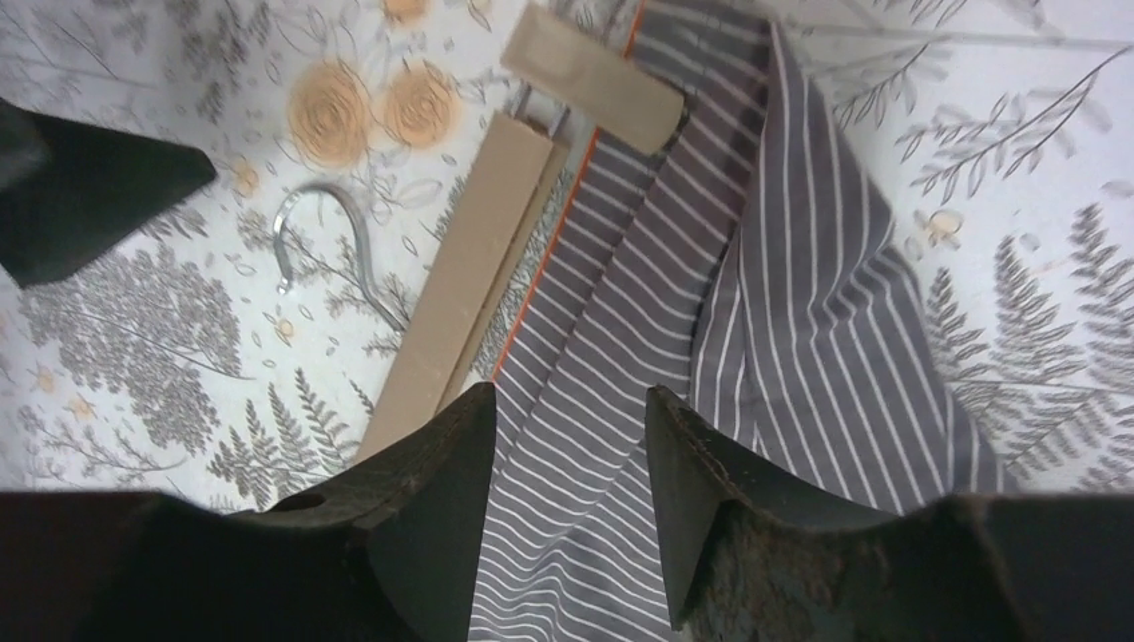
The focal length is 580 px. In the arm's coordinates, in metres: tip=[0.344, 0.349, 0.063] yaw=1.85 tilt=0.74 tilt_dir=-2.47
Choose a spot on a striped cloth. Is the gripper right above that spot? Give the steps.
Striped cloth: at (722, 290)
Going straight down, the gripper lands at: (626, 342)
Gap right in the image ≈ 0.033 m
Gap up in the image ≈ 0.022 m
Image right, in the arm's axes = (cos(yaw), sin(yaw)) = (cos(1.85), sin(1.85)) = (-0.276, 0.961)
Image up, in the arm's axes = (-sin(yaw), cos(yaw)) = (-0.961, -0.276)
Move = gap right × image right + gap up × image up = 0.033 × (-0.276, 0.961) + 0.022 × (-0.961, -0.276) = (-0.030, 0.026) m
Target = tip + move = (0.344, 0.349) + (-0.030, 0.026) = (0.314, 0.375) m
Length of the move = √((-0.030)² + 0.026²) = 0.040 m
Lined up (within 0.02 m)? 0.040 ≥ 0.02, so no
